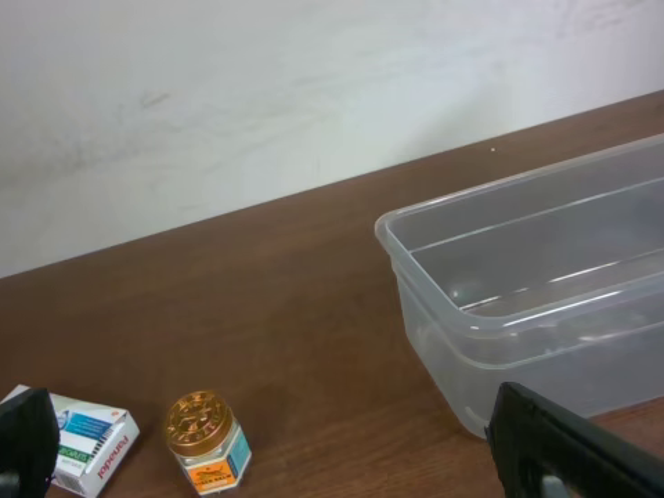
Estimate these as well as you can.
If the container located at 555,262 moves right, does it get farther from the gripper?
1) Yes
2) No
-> 1
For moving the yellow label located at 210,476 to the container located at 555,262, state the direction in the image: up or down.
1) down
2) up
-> 2
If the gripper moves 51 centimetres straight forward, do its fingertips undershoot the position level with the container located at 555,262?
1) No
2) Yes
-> 1
